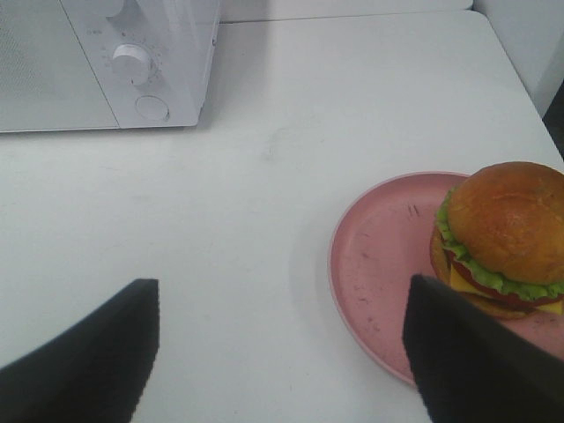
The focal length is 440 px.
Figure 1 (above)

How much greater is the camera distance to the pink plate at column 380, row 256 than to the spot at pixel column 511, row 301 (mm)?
97 mm
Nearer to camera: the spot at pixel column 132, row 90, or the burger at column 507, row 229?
The burger at column 507, row 229
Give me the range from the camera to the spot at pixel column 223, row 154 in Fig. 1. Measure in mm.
503 mm
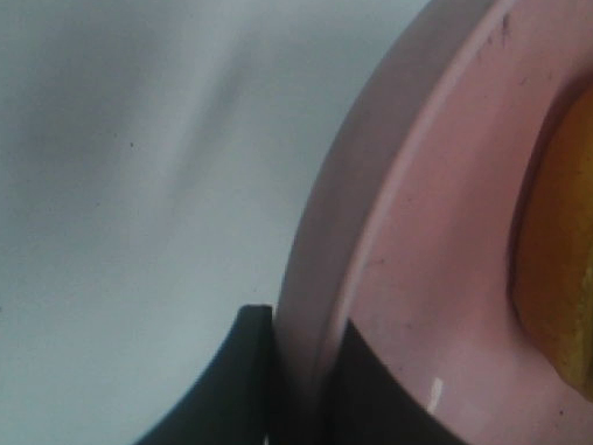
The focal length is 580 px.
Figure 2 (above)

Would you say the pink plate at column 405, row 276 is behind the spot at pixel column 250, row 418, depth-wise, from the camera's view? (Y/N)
Y
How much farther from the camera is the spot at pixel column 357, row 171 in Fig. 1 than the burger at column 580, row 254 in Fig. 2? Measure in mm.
335 mm
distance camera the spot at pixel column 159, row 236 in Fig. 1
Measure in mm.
438 mm
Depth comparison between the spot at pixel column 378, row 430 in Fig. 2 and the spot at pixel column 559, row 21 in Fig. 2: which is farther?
The spot at pixel column 559, row 21 in Fig. 2
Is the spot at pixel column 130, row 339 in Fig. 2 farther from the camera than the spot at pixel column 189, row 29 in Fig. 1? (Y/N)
N
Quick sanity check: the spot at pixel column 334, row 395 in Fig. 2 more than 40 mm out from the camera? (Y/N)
Y
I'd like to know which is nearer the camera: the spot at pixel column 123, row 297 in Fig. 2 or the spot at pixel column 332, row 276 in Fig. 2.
The spot at pixel column 332, row 276 in Fig. 2
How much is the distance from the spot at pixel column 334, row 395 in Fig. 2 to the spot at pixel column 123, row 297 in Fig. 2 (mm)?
168 mm
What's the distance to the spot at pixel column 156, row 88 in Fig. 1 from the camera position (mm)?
474 mm
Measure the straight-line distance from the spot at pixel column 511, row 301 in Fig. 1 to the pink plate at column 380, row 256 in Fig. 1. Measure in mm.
120 mm
